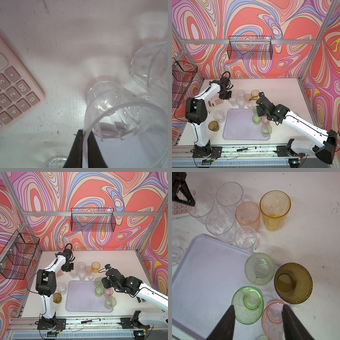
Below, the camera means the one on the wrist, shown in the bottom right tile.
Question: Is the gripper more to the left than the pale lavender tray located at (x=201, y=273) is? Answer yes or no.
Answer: no

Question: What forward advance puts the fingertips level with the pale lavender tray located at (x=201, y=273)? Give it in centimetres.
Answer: 20.5 centimetres

